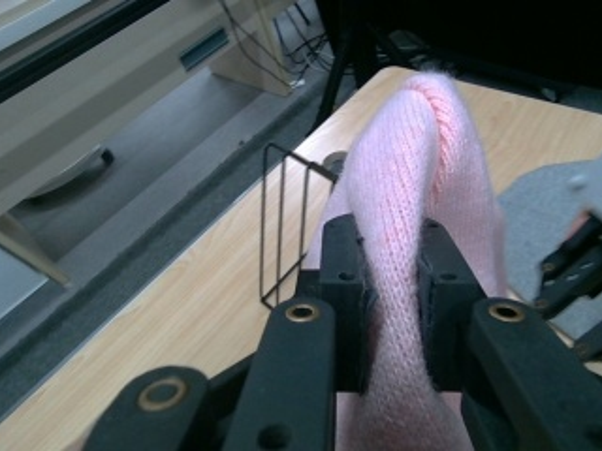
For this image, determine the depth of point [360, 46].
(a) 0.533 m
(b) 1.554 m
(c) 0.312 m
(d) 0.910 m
b
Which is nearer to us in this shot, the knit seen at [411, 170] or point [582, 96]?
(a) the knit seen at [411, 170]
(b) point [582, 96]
a
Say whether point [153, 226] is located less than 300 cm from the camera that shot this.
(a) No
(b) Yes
b
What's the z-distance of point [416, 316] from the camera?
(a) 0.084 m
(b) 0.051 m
a
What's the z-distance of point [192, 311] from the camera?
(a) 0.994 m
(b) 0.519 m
b
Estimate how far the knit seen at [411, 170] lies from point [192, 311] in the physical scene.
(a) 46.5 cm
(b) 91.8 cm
a
